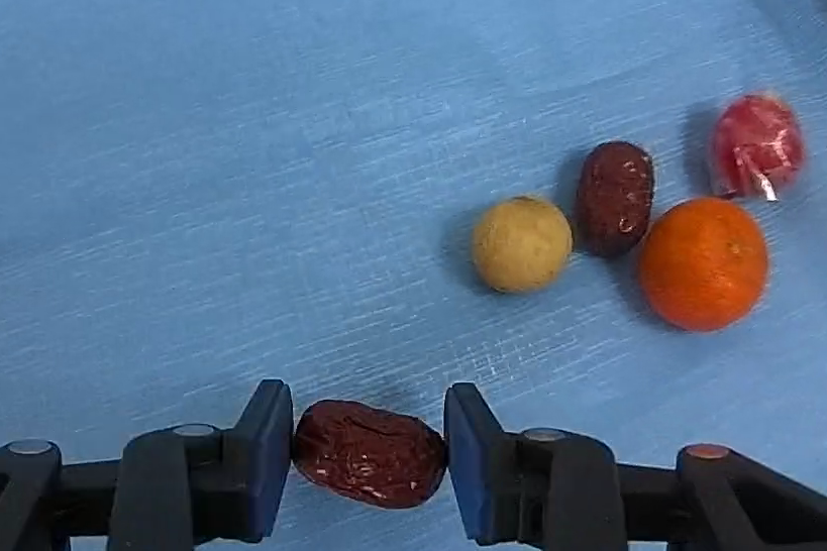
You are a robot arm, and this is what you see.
Scanning the image from left to right, is the orange at column 705, row 256 passed before the beige ball? No
From the camera's view, the space between the beige ball and the orange at column 705, row 256 lies on which side of the beige ball, right or left? Right
